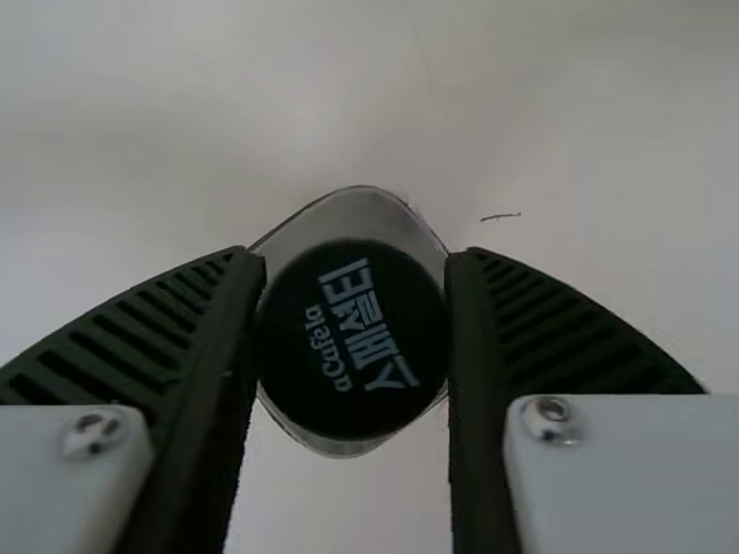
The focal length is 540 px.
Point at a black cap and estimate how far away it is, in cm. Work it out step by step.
Position in the image: (353, 316)
Opposite edges: (353, 240), (353, 438)
Size in the image = 438 - 240 = 198 px
True size ≈ 4.1 cm
Depth = focal length × true size / size in the image = 540 × 4.1 / 198 = 11.2 cm
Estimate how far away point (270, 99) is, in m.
0.265
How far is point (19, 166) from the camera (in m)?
0.249
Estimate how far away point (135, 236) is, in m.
0.253
